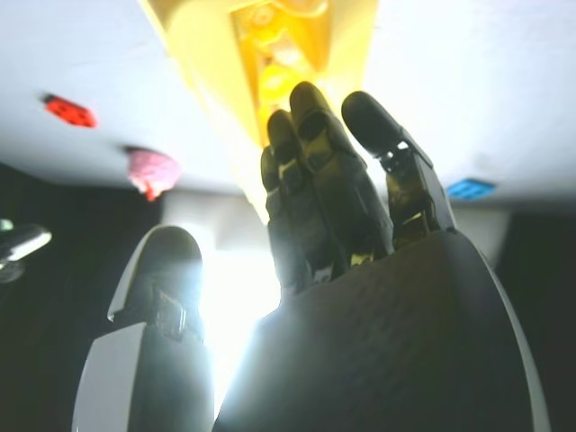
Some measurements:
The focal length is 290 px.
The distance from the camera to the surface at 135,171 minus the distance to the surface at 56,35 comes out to 0.182 m.
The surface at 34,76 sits 0.271 m from the camera.
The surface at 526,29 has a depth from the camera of 0.171 m.
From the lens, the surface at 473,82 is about 0.218 m away.
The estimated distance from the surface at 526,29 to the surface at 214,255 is 0.508 m.
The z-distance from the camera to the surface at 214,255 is 0.542 m.
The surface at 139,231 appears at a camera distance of 0.583 m.
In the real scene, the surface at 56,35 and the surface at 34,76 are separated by 0.084 m, point to point.
